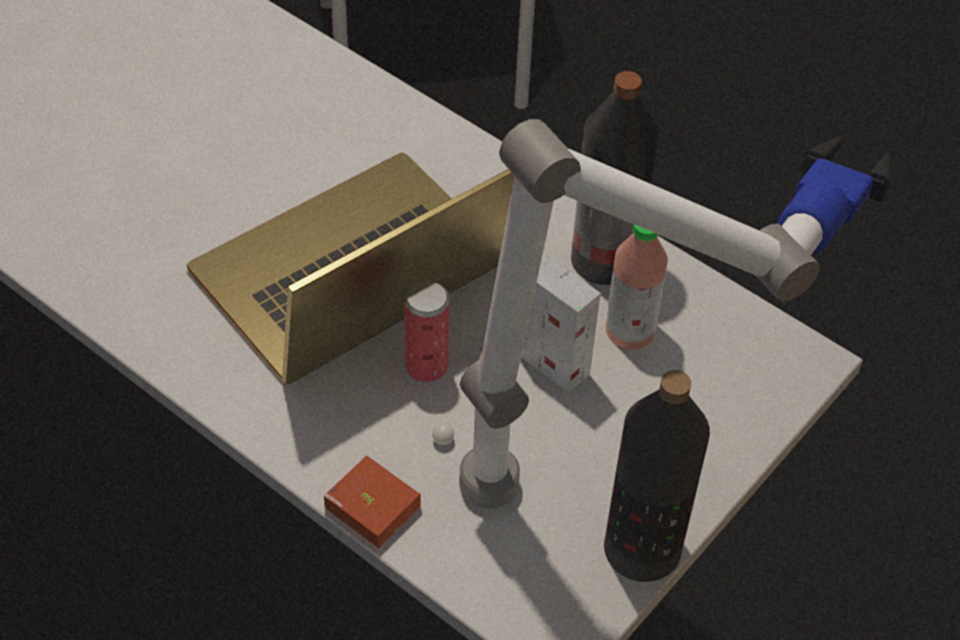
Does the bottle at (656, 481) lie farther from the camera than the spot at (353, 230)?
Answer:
No
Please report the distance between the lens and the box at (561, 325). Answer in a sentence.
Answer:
The scene depth at the box at (561, 325) is 186 centimeters.
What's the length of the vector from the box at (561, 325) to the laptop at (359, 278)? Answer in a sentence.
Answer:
The distance separating the box at (561, 325) and the laptop at (359, 278) is roughly 24 centimeters.
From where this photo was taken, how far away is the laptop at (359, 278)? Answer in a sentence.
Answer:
The laptop at (359, 278) has a depth from the camera of 183 centimeters.
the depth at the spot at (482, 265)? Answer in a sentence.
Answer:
In camera coordinates, the spot at (482, 265) has a depth of 203 centimeters.
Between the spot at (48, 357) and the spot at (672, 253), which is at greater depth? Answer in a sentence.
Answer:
Of the spot at (48, 357) and the spot at (672, 253), the one sitting further away is the spot at (48, 357).
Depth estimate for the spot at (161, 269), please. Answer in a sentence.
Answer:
The image puts the spot at (161, 269) at a depth of 205 centimeters.
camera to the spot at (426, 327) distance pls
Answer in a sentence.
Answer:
The camera sees the spot at (426, 327) at a depth of 186 centimeters.
